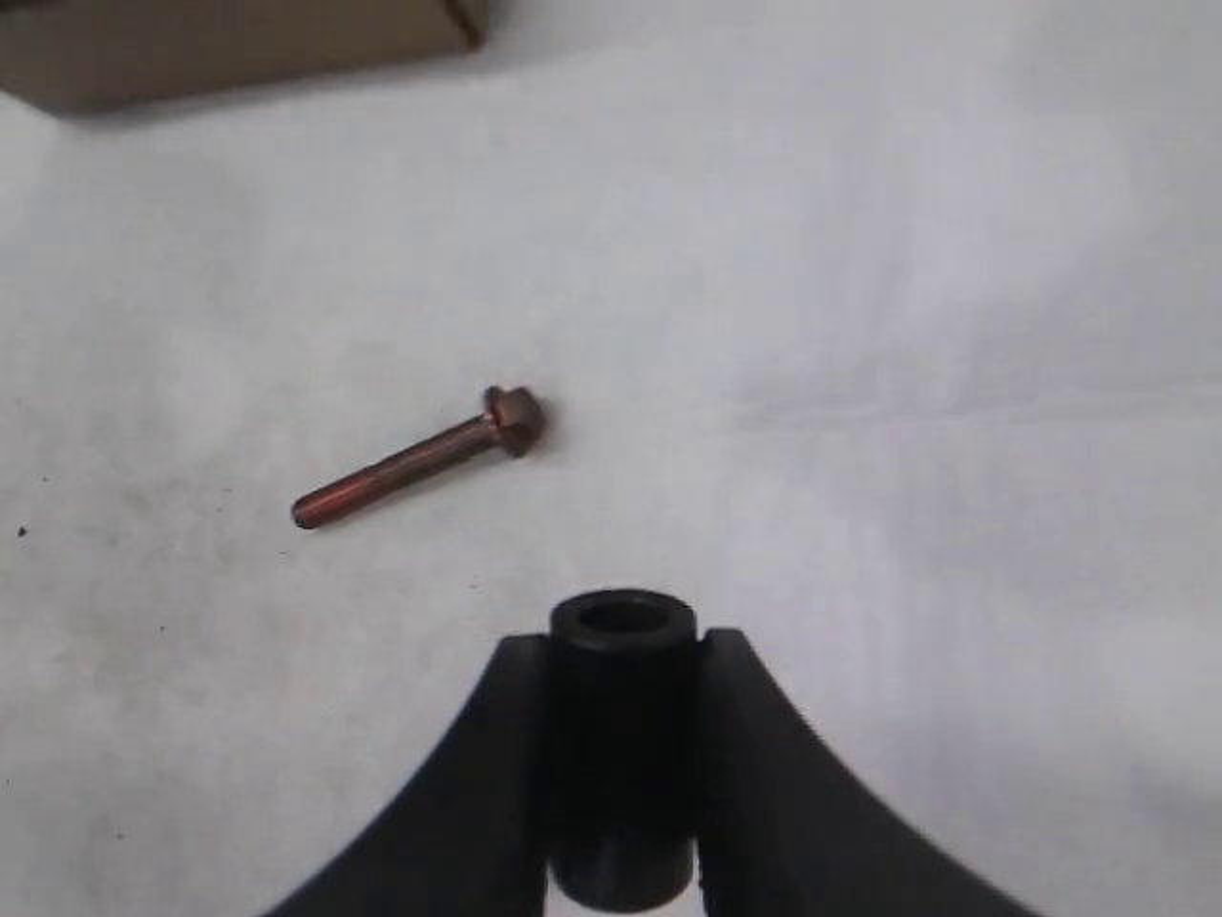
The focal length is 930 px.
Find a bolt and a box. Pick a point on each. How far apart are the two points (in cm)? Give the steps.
Bolt: pixel (419, 461), depth ≈ 25.1 cm
Box: pixel (230, 44), depth ≈ 26.2 cm
Offset across the image ≈ 12.8 cm
Depth offset = 26.2 - 25.1 = 1.1 cm
Total distance = sqrt(offset across the image^2 + depth offset^2) = sqrt(12.8^2 + 1.1^2) = 12.8 cm
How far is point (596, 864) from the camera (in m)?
0.103
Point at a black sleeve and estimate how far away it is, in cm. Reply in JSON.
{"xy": [623, 738], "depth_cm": 10.0}
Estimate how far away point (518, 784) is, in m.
0.080
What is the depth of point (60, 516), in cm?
28.3
